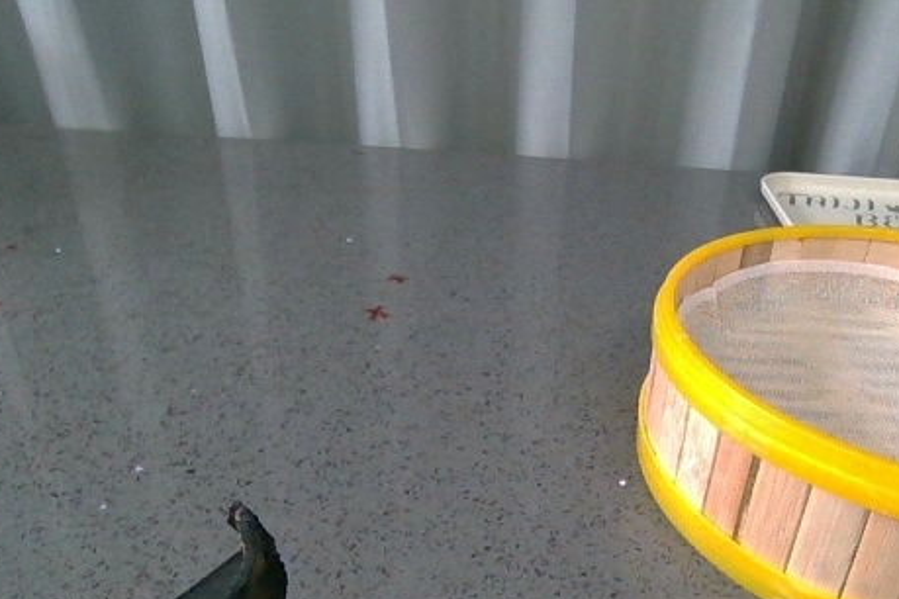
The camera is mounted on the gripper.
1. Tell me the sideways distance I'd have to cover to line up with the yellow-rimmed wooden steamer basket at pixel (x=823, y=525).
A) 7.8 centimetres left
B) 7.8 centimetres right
B) 7.8 centimetres right
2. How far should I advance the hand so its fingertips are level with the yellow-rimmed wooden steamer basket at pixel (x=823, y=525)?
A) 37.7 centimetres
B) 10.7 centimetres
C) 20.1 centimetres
B) 10.7 centimetres
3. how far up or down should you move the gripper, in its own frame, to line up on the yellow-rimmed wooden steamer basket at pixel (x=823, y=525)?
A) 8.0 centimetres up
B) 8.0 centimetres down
B) 8.0 centimetres down
